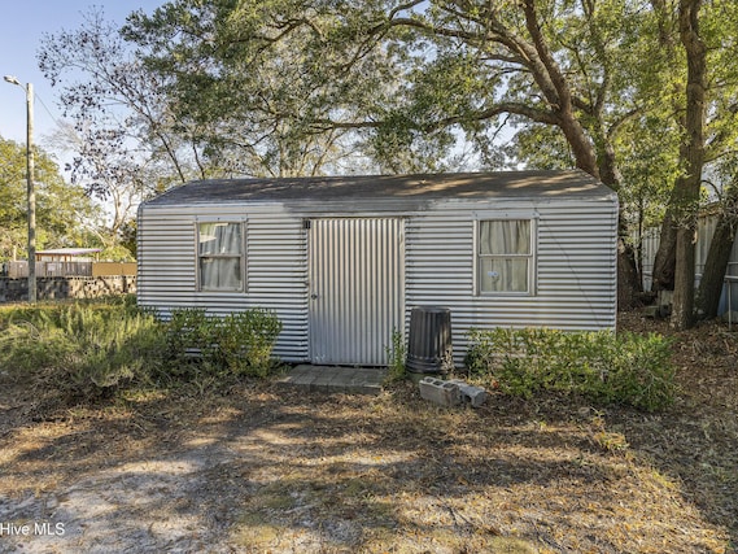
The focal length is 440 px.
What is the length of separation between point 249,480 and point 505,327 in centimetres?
378

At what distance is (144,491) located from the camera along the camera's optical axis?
3.01 m

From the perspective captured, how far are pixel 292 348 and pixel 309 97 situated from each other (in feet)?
16.9

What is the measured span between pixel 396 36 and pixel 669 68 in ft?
17.3

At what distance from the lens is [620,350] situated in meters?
4.50

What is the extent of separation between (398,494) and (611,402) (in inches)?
111

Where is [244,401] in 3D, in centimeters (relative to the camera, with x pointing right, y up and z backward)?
(-138, -138, -488)

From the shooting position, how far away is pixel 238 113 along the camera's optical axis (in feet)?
30.6

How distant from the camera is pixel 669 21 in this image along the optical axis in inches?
304

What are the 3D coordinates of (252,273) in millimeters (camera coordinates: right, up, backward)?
(-1673, 56, -6306)

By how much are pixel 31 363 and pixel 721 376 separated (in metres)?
8.09

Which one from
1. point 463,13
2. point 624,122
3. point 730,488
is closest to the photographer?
point 730,488

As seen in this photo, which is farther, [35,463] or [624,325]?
[624,325]

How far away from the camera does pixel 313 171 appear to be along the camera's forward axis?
17986 millimetres

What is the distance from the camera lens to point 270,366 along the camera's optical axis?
5768 millimetres

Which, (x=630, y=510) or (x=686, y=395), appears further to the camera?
(x=686, y=395)

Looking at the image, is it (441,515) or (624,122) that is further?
(624,122)

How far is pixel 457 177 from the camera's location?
22.6 feet

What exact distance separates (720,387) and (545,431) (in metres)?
2.97

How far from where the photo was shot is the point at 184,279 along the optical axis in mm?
6518

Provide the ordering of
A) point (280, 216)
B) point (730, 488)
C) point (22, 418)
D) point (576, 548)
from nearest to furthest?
point (576, 548)
point (730, 488)
point (22, 418)
point (280, 216)

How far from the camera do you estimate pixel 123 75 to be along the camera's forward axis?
540 inches

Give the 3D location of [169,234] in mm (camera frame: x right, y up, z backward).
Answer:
(-2965, 635, -6519)
